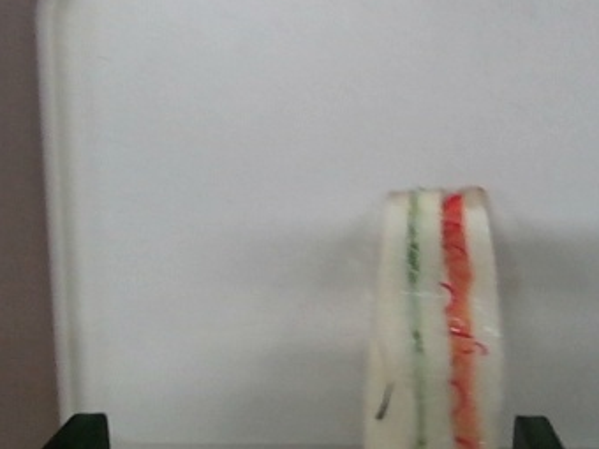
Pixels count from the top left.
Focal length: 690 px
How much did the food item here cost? Can't tell from the photo.
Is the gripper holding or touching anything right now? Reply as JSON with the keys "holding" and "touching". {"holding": null, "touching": null}
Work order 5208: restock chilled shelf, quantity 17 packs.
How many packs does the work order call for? The work order calls for 17 packs.
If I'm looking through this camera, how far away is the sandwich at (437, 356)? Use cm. Its depth is about 26.9 centimeters.
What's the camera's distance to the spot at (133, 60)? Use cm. Depth: 33.4 centimeters.
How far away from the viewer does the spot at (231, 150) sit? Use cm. 33.8 centimeters.
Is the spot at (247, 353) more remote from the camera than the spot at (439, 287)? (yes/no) yes
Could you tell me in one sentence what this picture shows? A wrapped sandwich with green and orange-red fillings stands on a plain white surface, with two dark gripper tips at the bottom edge of the view.
